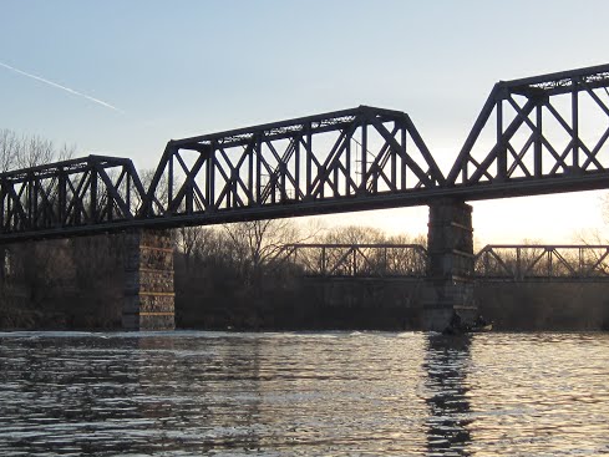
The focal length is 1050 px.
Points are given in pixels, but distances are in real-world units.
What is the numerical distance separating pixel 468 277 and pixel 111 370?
36.2m

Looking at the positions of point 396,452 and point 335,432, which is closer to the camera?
point 396,452

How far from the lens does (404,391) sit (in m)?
15.2

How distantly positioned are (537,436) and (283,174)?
58.1 m

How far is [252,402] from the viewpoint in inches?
512

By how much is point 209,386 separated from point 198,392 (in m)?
1.28

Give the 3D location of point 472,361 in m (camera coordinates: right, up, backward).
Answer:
(4.07, -3.24, -25.58)

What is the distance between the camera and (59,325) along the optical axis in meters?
78.6

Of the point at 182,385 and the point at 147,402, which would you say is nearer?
the point at 147,402

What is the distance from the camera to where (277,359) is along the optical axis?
26393mm

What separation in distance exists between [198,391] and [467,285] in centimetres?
4076

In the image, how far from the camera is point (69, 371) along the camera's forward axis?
20.2 metres

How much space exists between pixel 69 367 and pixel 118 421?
1148 cm

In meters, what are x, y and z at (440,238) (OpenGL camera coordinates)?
(7.05, -0.54, -55.08)

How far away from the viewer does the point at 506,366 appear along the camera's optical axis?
910 inches

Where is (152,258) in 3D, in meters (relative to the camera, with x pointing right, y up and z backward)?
(-10.93, -2.17, -75.43)

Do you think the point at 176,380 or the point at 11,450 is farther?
the point at 176,380

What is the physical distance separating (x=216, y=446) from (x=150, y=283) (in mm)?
66315

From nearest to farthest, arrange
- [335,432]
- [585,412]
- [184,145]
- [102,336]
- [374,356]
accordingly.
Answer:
[335,432], [585,412], [374,356], [102,336], [184,145]

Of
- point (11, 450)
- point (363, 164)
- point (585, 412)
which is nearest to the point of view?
point (11, 450)

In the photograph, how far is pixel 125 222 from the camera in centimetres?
7557

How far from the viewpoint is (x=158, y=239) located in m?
76.7

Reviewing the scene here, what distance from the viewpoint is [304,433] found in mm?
9471
